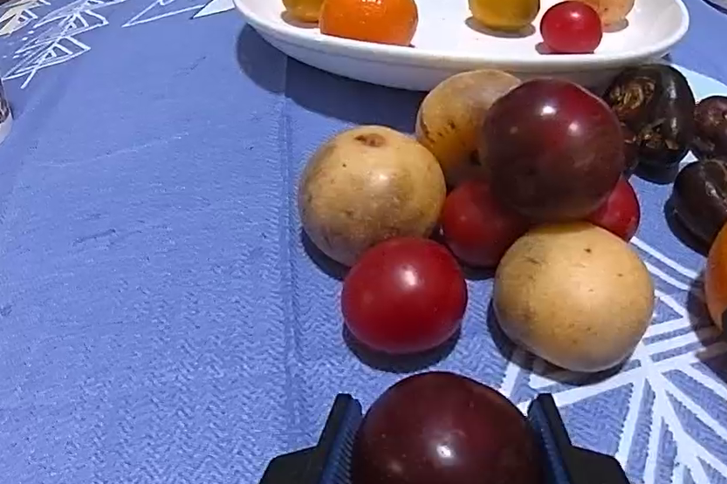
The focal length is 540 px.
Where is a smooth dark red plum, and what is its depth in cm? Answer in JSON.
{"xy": [447, 465], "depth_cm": 9.4}
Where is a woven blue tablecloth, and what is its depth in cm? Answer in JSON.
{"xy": [15, 315], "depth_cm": 14.6}
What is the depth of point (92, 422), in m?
0.12
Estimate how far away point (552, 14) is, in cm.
24.0
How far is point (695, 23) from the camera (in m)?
0.34
